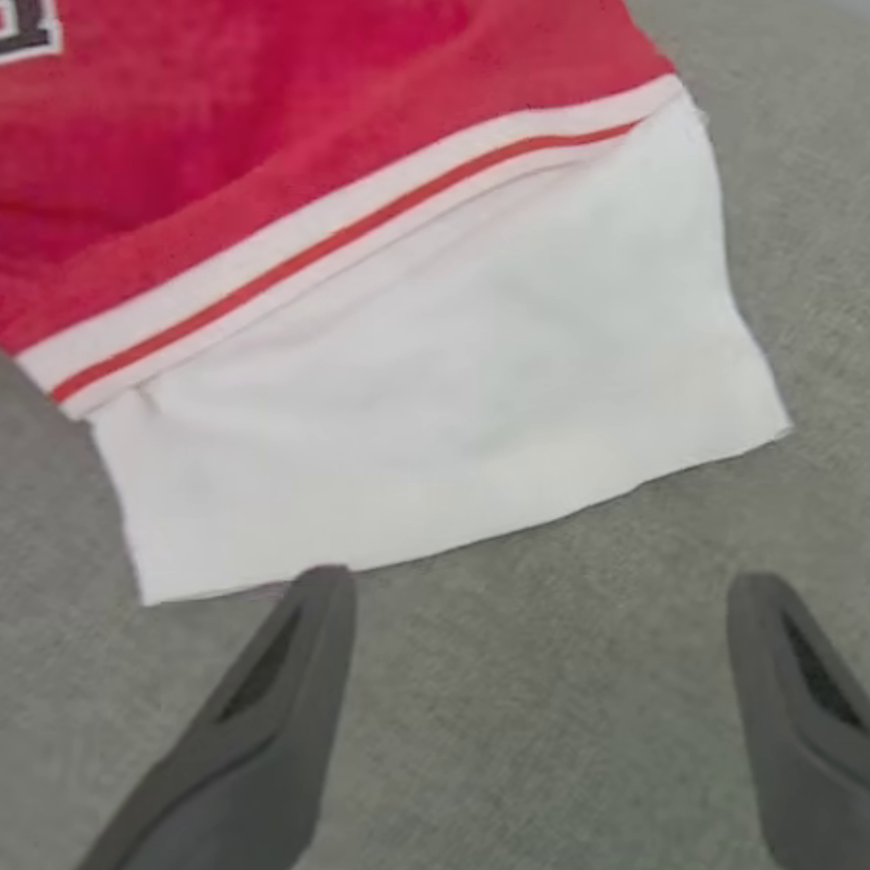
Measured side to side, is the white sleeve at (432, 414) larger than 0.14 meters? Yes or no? no
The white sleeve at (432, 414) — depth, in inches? approximately 7.8 inches
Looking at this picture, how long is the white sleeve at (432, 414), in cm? approximately 14.0 centimeters
